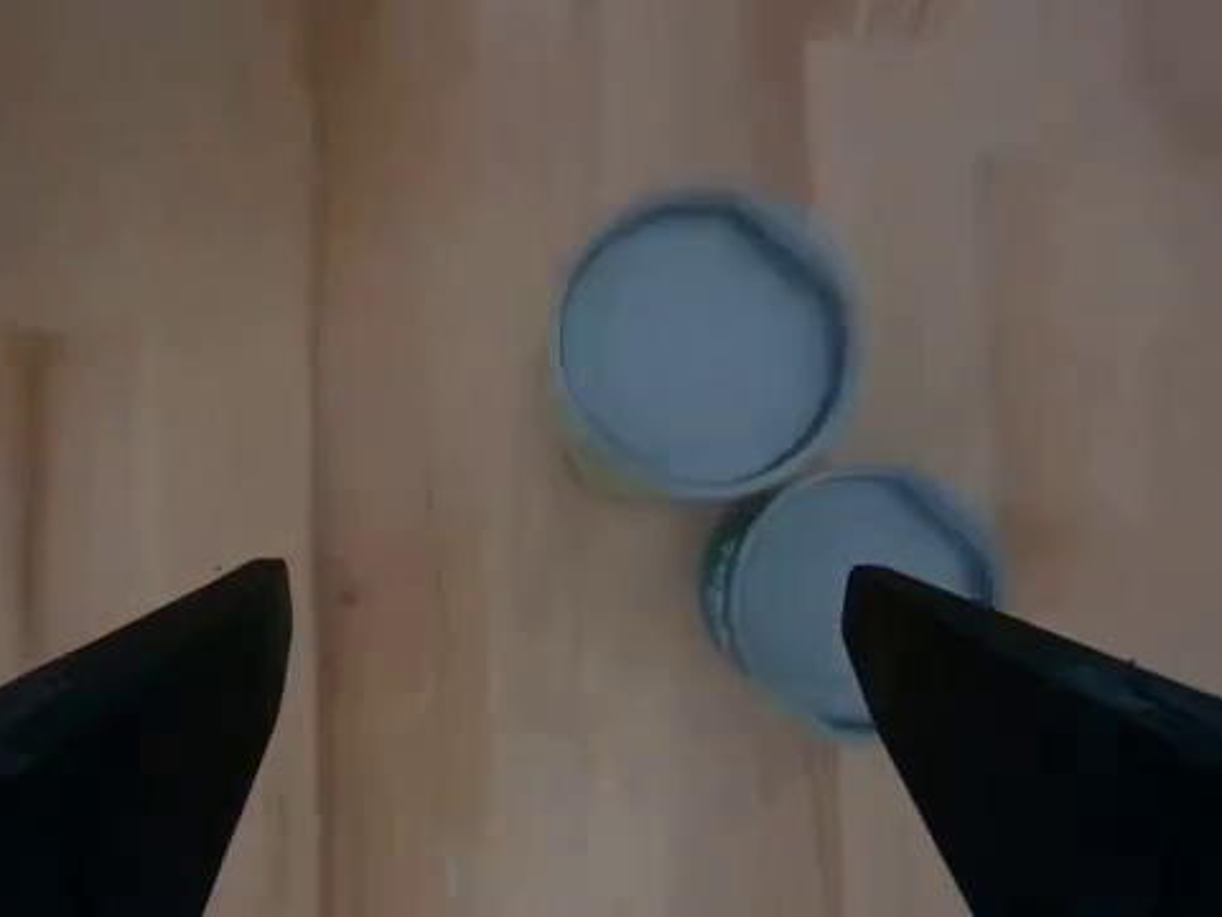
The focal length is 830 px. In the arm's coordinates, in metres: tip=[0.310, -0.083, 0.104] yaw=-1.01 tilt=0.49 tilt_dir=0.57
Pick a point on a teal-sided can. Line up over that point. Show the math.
Teal-sided can: at (854, 518)
Going straight down, the gripper lands at: (554, 594)
Error right in the picture ≈ 0.071 m
Error up in the picture ≈ 0.018 m
Picture right, in the arm's axes = (cos(yaw), sin(yaw)) = (cos(-1.01), sin(-1.01)) = (0.532, -0.847)
Picture up, in the arm's axes = (-sin(yaw), cos(yaw)) = (0.847, 0.532)
Move = error right × picture right + error up × picture up = 0.071 × (0.532, -0.847) + 0.018 × (0.847, 0.532) = (0.053, -0.051) m
New position = tip + move = (0.310, -0.083) + (0.053, -0.051) = (0.363, -0.134) m
Length of the move = √(0.053² + (-0.051)²) = 0.074 m
Lined up before moving (within 0.02 m)? 0.074 ≥ 0.02, so no
